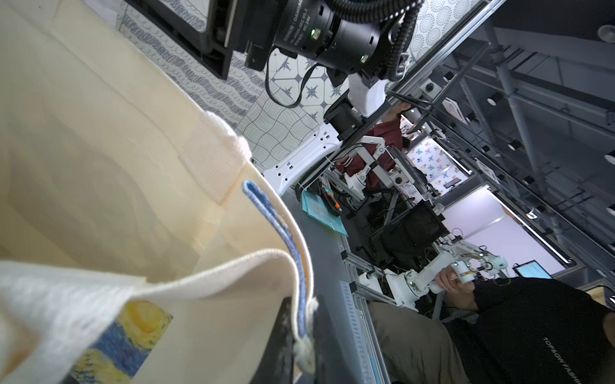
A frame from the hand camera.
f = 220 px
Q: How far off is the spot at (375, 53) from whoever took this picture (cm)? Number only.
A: 21.7
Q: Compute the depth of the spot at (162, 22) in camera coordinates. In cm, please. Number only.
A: 11.8
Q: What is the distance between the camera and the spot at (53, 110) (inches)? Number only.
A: 6.7
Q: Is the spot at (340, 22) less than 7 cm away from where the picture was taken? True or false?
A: false
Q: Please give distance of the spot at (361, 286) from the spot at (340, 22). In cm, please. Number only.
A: 79.0
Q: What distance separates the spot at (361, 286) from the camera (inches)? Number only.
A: 31.1
